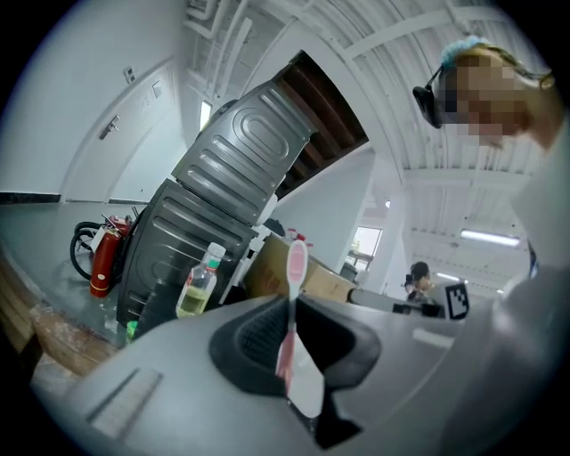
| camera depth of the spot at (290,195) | 2.27 metres. |
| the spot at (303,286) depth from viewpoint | 0.61 metres. |
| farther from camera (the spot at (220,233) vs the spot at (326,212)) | The spot at (326,212). |
